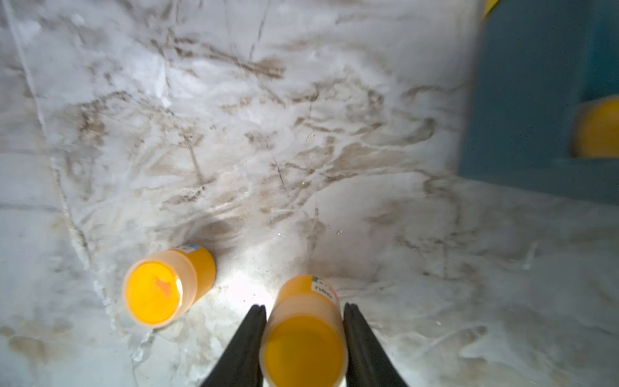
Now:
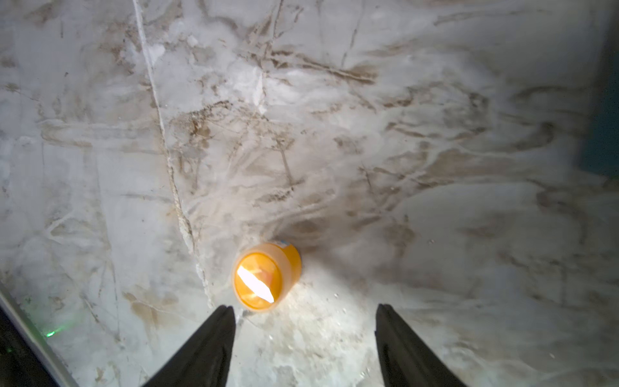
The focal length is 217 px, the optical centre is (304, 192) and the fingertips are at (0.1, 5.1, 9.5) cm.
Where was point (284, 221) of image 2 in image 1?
[196, 223]
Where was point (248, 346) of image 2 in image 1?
[161, 364]
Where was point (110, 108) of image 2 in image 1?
out of view
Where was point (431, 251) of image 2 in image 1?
[340, 241]
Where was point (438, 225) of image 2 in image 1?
[345, 216]
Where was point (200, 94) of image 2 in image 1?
[90, 83]
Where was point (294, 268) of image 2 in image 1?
[202, 273]
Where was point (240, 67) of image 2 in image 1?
[139, 53]
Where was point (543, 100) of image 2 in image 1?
[426, 99]
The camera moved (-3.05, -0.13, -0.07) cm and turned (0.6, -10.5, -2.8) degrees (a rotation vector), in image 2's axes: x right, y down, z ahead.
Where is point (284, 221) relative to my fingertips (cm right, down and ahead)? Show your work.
Match in image 1: (196, 223)
Lens distortion: small
Corrected for the turn = (196, 223) rotated by (-0.6, 10.5, 2.8) degrees = (241, 219)
Parallax in x = 241 - 284 = -43 px
Pixels from centre = 241 - 304 = -63 px
Depth = (focal length * move right - pixels from centre * move ahead) / parallax = (217 * (-3.05) - (-63) * (-0.07)) / (-43) = (-661.85 - 4.41) / (-43) = -666.26 / (-43) = 15.5 cm
Right of the camera: about -1.5 cm
Down from the camera: about 1.9 cm
From the fingertips = (right, down, depth) - fingertips = (-1.5, 1.9, 15.5) - (0.1, 5.1, 9.5) = (-1.6, -3.2, 6.0) cm
Would the fingertips close on that exact spot? no
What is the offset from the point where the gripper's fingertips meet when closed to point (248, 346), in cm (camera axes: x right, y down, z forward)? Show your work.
Match in image 1: (161, 364)
Lens distortion: small
Corrected for the turn = (161, 364) rotated by (-0.6, 10.5, 2.8) degrees = (204, 345)
Parallax in x = 204 - 248 = -44 px
Pixels from centre = 204 - 304 = -100 px
Depth = (focal length * move right - pixels from centre * move ahead) / parallax = (217 * (-3.05) - (-100) * (-0.07)) / (-44) = (-661.85 - 7) / (-44) = -668.85 / (-44) = 15.2 cm
Right of the camera: about -4.0 cm
Down from the camera: about 10.1 cm
From the fingertips = (right, down, depth) - fingertips = (-4.0, 10.1, 15.2) - (0.1, 5.1, 9.5) = (-4.1, 5.0, 5.7) cm
Would the fingertips close on that exact spot? no
